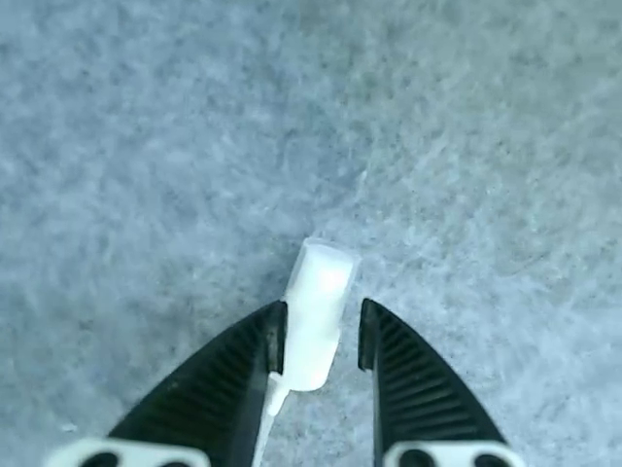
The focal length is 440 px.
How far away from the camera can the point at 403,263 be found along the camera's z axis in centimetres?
14.2

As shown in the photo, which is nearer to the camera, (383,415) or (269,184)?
(383,415)

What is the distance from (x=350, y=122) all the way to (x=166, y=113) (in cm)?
5.3

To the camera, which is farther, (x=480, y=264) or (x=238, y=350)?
(x=480, y=264)

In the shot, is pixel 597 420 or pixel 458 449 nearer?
pixel 458 449

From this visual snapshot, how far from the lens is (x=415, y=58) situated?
0.415 feet

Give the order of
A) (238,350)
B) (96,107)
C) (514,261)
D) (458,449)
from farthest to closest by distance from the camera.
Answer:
(514,261) > (96,107) > (238,350) > (458,449)

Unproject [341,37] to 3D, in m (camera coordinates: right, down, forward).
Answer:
(0.005, -0.055, 0.124)

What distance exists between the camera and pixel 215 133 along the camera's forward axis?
0.419ft

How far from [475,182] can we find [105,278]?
119mm

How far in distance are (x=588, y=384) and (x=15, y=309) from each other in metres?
0.20

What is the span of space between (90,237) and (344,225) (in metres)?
0.08

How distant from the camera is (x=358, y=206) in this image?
0.14 meters

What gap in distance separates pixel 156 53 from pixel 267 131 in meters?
0.04

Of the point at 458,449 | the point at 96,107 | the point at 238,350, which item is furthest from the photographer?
the point at 96,107

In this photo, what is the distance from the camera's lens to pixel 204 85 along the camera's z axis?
0.408 feet

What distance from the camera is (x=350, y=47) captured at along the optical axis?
12.5cm

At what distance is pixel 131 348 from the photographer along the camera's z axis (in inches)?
5.61

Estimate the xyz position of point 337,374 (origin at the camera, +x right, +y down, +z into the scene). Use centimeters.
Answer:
(0.5, 4.8, 15.0)

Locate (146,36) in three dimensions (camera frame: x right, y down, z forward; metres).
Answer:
(-0.048, -0.054, 0.120)

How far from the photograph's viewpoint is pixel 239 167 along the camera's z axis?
0.13 meters

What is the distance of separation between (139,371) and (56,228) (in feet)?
0.17

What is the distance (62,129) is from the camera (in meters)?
0.12
